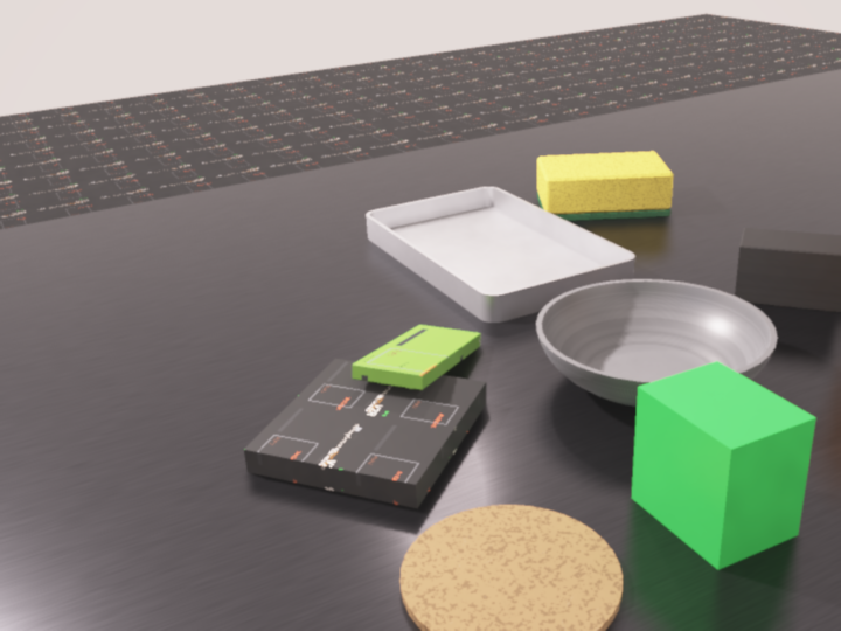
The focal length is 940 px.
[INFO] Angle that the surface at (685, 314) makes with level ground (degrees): 50
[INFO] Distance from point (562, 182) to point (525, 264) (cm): 10.6
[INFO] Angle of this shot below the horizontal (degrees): 25
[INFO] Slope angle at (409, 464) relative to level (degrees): 0
